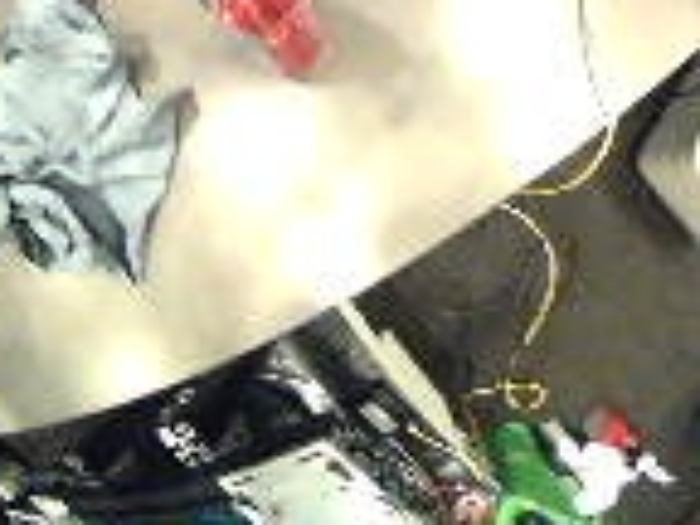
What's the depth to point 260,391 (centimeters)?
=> It's about 81 centimeters away.
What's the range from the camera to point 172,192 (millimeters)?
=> The camera is 353 millimeters from point 172,192.
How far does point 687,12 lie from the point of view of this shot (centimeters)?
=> About 25 centimeters from the camera.
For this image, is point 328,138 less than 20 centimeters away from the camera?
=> No
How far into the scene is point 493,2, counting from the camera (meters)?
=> The depth is 0.28 meters.
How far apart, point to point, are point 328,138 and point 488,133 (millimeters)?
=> Close to 151 millimeters.
